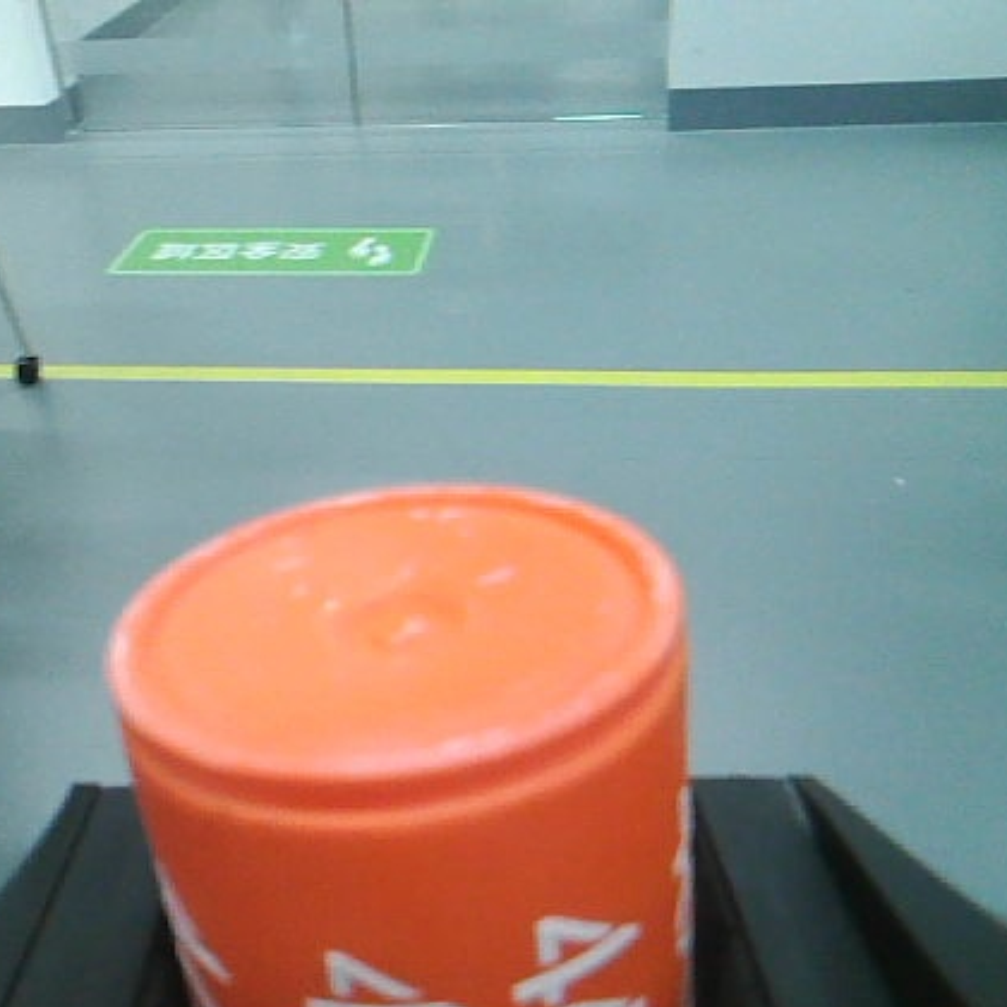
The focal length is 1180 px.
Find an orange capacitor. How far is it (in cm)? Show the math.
Position in the image: (399, 701)
Endpoints: (147, 824), (686, 816)
Size in pixels = sqrt((686 - 147)^2 + (824 - 816)^2) = 539 px
Real size: about 4.0 cm
Depth = focal length * real size / size in pixels = 1180 * 4.0 / 539 = 8.8 cm
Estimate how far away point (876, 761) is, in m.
1.404
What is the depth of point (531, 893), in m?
0.085
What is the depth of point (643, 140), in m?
3.361
